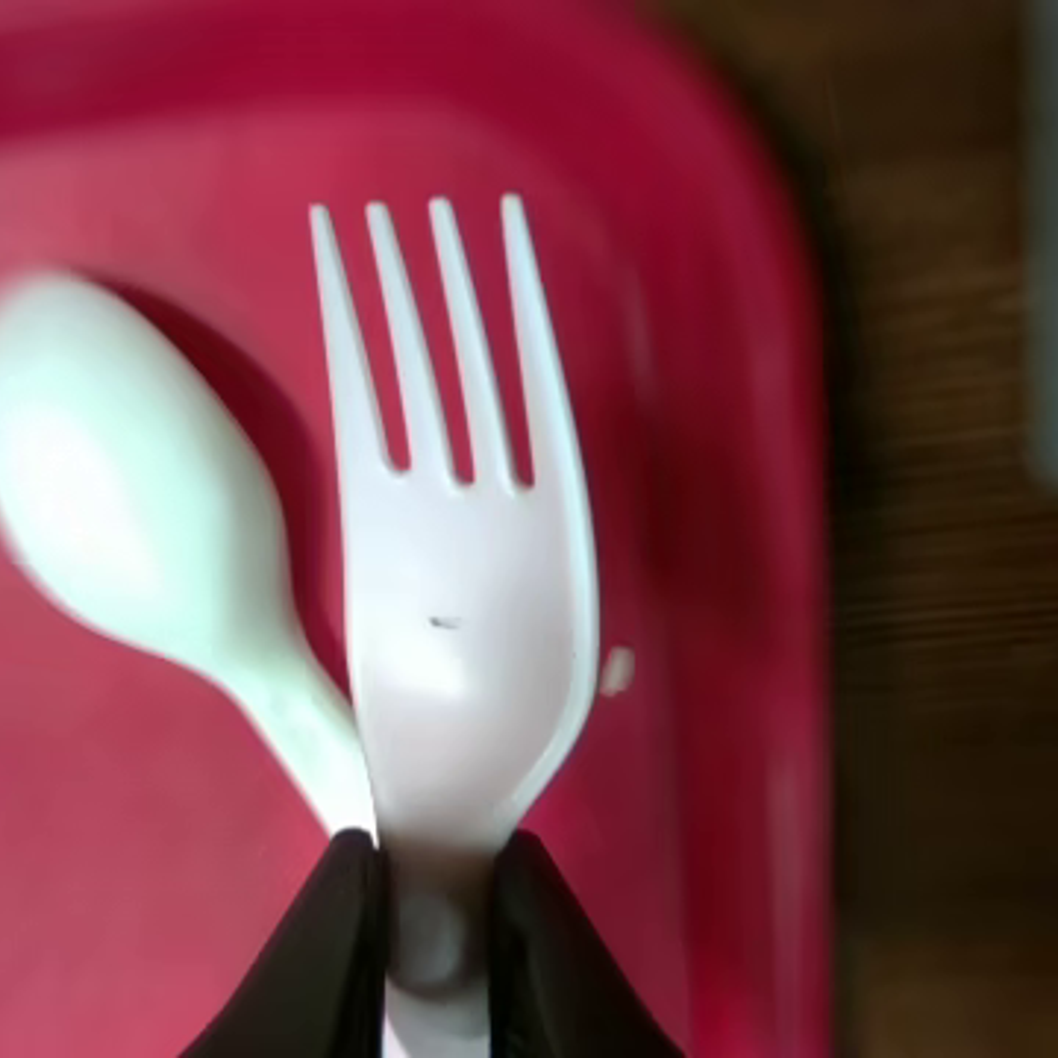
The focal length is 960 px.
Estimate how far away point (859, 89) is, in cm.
10.8
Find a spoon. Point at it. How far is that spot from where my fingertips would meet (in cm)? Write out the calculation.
Where the fingertips would meet: pixel (435, 876), depth ≈ 9.5 cm
Spoon: pixel (124, 483), depth ≈ 11.1 cm
Ahead = object depth - fingertip depth = 11.1 - 9.5 = 1.6 cm
Right of the fingertips ≈ -3.6 cm
Down from the fingertips ≈ -4.0 cm
Straight-line distance = √(ahead² + right² + down²) = √(1.6² + (-3.6)² + (-4.0)²) = 5.6 cm
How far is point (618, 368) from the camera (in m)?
0.117
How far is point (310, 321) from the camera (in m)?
0.117
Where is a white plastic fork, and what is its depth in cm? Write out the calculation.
Pixel: (468, 553)
Edge pixels: (349, 634), (598, 613)
Apparent size = √((598 - 349)² + (634 - 613)²) = 250 px
Actual size ≈ 2.7 cm
Depth = focal length × actual size / apparent size = 960 × 2.7 / 250 = 10.4 cm
